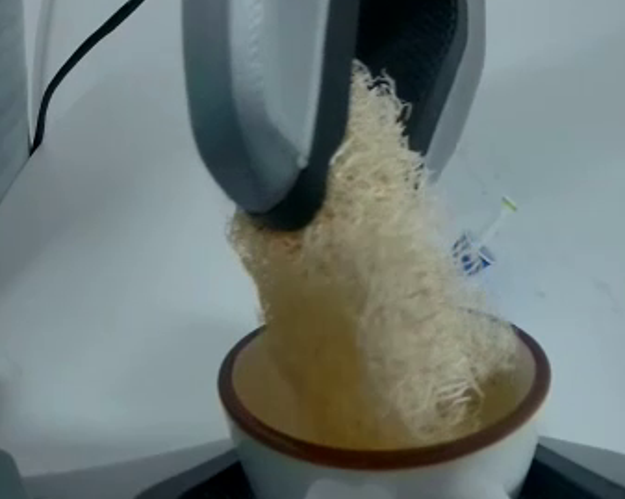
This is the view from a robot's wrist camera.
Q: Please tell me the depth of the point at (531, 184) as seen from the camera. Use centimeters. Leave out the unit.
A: 37.9
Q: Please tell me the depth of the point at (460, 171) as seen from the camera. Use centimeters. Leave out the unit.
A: 52.4
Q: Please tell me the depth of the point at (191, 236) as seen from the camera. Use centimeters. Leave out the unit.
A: 37.0
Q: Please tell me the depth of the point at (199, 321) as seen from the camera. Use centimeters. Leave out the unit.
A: 31.8
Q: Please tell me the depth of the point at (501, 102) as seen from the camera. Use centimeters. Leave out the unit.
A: 45.5
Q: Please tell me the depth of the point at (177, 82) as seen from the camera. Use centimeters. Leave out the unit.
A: 47.0
